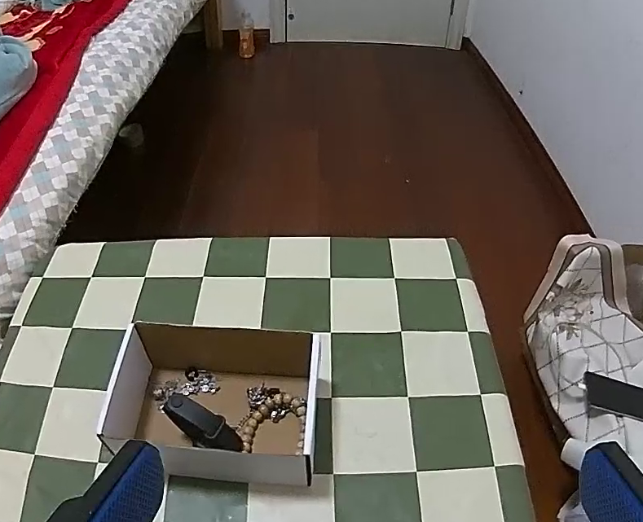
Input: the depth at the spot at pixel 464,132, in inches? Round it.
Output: 69
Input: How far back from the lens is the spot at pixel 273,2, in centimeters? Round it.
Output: 216
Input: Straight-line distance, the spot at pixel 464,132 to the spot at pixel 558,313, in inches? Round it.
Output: 42
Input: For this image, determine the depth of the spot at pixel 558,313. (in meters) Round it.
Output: 0.85
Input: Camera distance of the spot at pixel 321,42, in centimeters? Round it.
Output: 233
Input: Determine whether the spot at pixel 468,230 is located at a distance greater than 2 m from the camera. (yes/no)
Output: no
